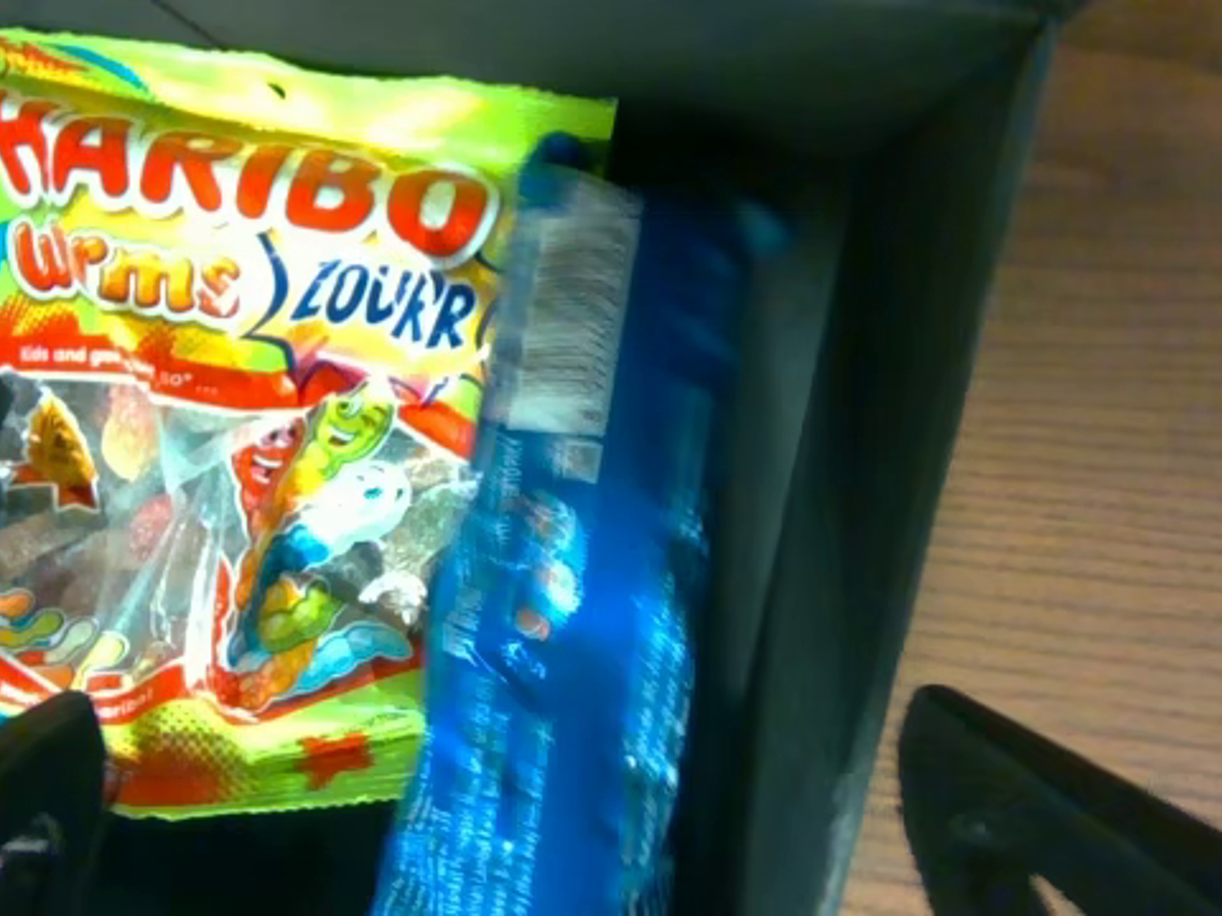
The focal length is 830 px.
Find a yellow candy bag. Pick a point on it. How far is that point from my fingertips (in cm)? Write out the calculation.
Where the fingertips would meet: pixel (487, 757), depth ≈ 9.5 cm
Yellow candy bag: pixel (232, 207), depth ≈ 15.4 cm
Ahead = object depth - fingertip depth = 15.4 - 9.5 = 5.9 cm
Right of the fingertips ≈ -4.8 cm
Down from the fingertips ≈ -8.1 cm
Distance = √(ahead² + right² + down²) = √(5.9² + (-4.8)² + (-8.1)²) = 11.1 cm
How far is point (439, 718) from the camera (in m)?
0.14
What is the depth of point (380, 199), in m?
0.15
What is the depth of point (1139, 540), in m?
0.16
